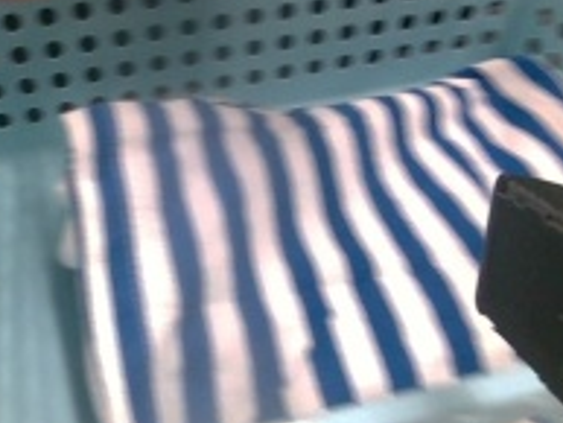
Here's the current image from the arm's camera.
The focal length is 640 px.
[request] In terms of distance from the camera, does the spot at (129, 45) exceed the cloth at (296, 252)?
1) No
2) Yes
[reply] 2)
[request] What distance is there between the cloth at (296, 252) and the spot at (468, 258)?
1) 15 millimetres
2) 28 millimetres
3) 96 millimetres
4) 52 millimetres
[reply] 4)
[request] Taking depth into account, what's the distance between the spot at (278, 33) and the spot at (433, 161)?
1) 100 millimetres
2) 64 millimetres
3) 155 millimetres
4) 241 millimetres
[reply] 1)
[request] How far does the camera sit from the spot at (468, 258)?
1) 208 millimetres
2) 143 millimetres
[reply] 1)
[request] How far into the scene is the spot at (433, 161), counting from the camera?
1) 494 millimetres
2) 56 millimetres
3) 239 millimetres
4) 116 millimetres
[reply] 3)
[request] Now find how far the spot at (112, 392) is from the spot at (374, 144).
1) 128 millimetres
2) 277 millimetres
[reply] 1)
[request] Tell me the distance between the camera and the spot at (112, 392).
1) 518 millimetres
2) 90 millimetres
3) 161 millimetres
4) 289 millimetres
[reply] 3)
